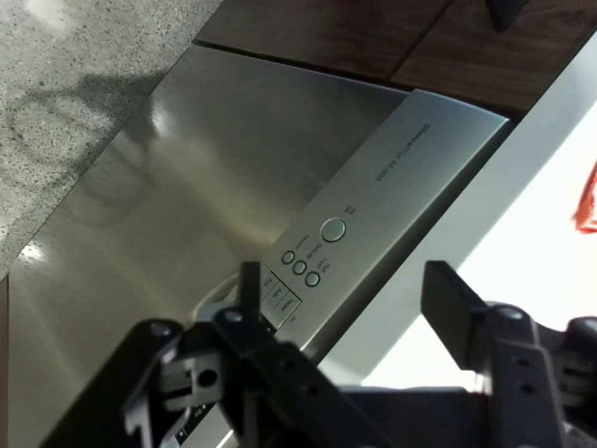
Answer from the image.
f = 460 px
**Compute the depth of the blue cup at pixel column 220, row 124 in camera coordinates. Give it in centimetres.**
not in view

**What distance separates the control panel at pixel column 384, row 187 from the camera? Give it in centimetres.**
37.1

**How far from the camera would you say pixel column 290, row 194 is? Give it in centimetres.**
46.9

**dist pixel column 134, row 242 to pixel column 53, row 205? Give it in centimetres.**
41.4

